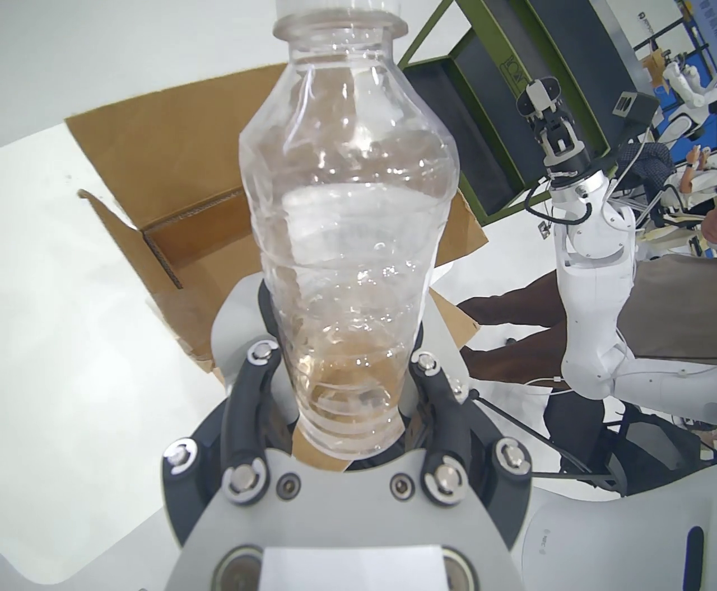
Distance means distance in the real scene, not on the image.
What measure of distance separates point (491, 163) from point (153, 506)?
1.509m

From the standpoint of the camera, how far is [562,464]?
1332 millimetres

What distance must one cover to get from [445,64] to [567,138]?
3.397 ft

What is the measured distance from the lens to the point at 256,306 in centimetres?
10.6

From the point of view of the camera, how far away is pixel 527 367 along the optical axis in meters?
0.855

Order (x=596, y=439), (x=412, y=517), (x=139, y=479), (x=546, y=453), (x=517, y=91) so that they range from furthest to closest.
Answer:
1. (x=546, y=453)
2. (x=596, y=439)
3. (x=517, y=91)
4. (x=139, y=479)
5. (x=412, y=517)

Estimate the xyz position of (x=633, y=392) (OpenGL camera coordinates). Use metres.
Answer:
(0.516, -0.170, -0.445)

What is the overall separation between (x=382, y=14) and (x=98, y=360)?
1.692ft

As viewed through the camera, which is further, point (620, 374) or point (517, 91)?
point (517, 91)

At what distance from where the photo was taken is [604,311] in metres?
0.454

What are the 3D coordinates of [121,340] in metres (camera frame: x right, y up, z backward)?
(-0.343, -0.064, -0.390)

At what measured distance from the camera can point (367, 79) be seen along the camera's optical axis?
6.4 cm

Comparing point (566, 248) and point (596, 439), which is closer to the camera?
point (566, 248)

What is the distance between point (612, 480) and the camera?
3.424 ft

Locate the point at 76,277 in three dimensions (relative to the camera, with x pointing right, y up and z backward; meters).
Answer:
(-0.404, 0.031, -0.373)

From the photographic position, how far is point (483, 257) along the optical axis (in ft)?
5.520

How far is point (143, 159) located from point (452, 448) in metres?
0.315

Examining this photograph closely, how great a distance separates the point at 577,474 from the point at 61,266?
1786 mm

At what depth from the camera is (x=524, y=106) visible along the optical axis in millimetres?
394

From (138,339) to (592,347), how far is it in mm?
803

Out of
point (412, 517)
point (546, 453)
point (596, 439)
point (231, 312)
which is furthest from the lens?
point (546, 453)

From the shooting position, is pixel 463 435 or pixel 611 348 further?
pixel 611 348

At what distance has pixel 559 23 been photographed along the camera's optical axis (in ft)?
2.578
